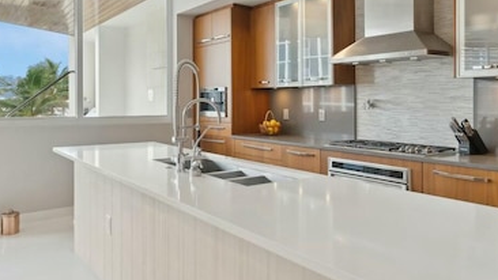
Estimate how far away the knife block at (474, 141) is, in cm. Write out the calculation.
Edge pixels: (457, 147), (486, 147)
Actual span ≈ 20.9 cm
Span in pixels = 486 - 457 = 29 px
Focal length ≈ 410 px
Distance = focal length * actual span / span in pixels = 410 * 20.9 / 29 = 295.5 cm
